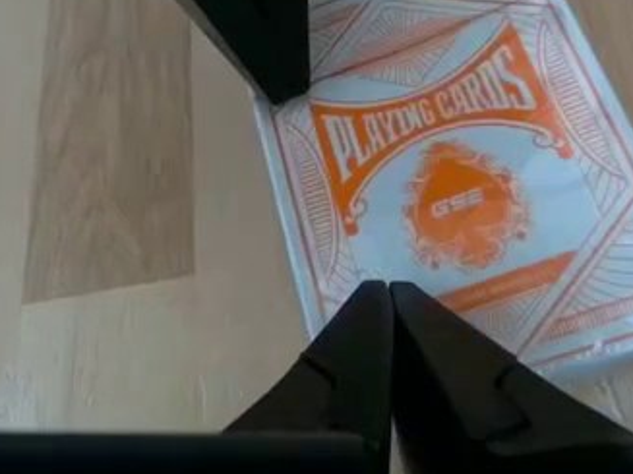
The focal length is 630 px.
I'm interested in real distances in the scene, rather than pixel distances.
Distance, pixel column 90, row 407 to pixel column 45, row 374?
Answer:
0.5 inches
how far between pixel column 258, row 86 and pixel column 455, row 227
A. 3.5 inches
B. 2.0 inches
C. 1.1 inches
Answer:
B
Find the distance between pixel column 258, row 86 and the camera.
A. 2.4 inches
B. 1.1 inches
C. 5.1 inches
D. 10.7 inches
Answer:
C
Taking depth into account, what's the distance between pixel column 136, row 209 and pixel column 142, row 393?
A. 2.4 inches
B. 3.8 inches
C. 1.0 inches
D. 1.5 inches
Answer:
D
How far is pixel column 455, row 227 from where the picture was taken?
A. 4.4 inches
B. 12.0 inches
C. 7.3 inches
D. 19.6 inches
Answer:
A
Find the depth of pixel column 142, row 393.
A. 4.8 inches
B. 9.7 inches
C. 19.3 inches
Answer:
A
